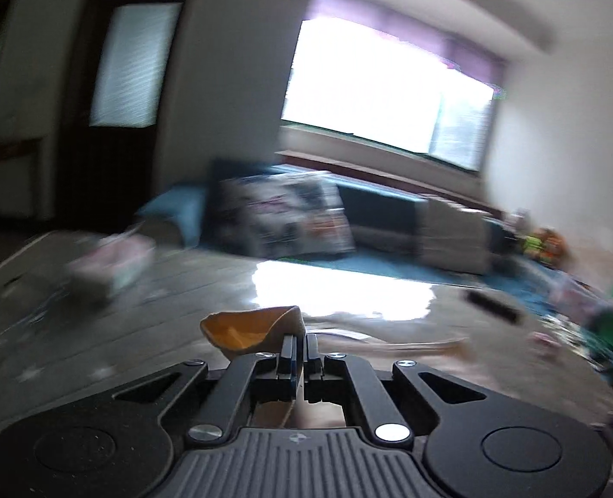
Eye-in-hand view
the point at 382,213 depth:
2.1 m.
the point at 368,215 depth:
2.1 m.
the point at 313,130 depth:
2.6 m.
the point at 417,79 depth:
2.6 m.
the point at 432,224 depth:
2.1 m.
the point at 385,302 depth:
0.6 m.
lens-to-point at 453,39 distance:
2.4 m.
